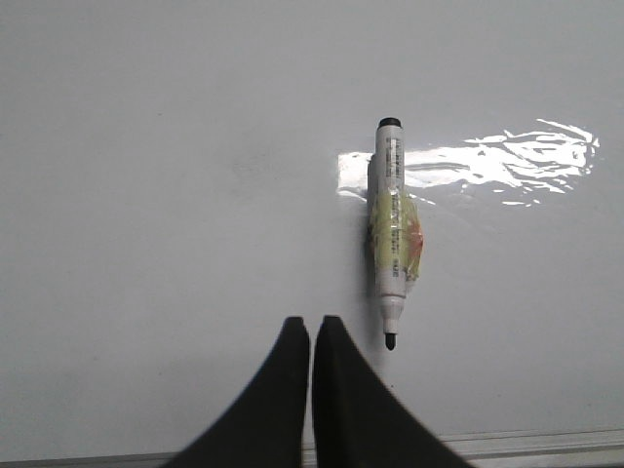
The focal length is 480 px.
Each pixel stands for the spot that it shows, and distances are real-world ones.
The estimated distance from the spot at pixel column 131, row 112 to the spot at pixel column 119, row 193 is 5.9 centimetres.
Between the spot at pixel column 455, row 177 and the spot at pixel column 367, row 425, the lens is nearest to the spot at pixel column 367, row 425.
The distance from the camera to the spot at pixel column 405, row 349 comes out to 27.5 centimetres.
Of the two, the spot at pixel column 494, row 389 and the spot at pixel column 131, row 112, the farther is the spot at pixel column 131, row 112.
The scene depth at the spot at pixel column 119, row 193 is 30.4 centimetres.
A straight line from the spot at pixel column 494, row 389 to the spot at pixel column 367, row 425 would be 23.0 centimetres long.
